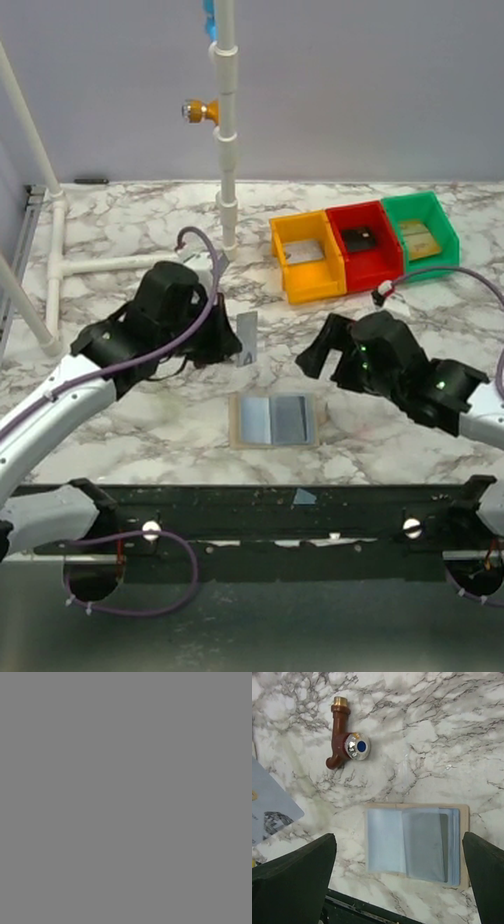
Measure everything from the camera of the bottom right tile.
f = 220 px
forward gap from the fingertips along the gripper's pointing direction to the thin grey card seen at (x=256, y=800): 3.8 centimeters
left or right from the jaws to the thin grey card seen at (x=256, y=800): left
